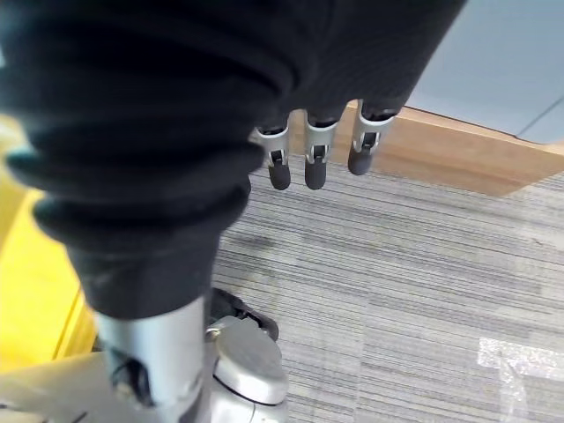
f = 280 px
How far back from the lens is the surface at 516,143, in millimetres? I'd estimate 518 millimetres.
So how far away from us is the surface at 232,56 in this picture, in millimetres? I'd say 75 millimetres.
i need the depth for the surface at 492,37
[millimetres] 341 millimetres or so.
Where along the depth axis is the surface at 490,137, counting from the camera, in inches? About 20.4 inches from the camera.
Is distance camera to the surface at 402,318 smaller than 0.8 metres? yes
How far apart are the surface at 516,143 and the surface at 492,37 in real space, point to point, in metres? roughly 0.268 metres
